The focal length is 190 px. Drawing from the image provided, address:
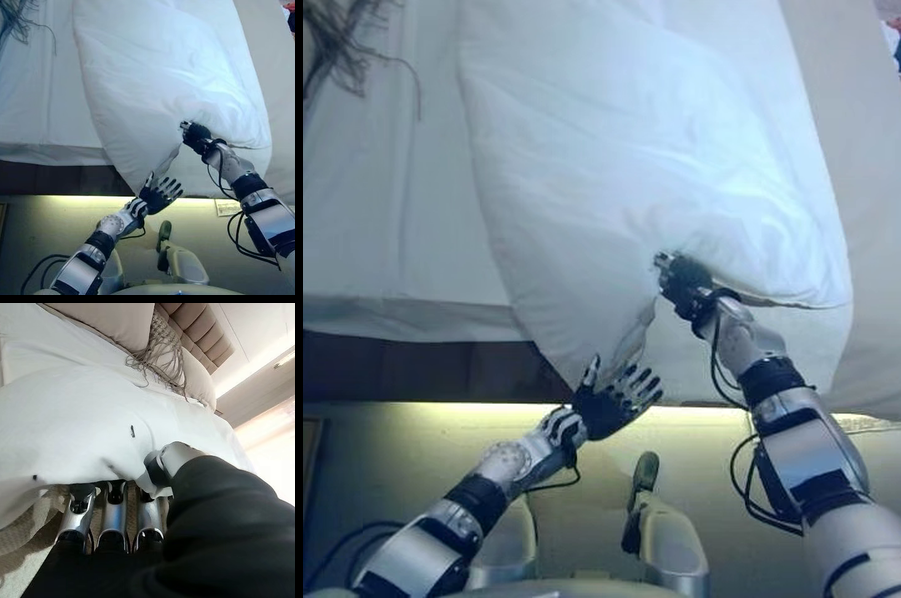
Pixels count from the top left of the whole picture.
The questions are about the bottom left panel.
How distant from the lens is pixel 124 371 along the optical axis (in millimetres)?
818

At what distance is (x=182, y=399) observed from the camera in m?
1.298

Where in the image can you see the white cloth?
[29,443]

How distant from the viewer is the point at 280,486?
2686 millimetres

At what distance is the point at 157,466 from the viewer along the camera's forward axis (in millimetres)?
95
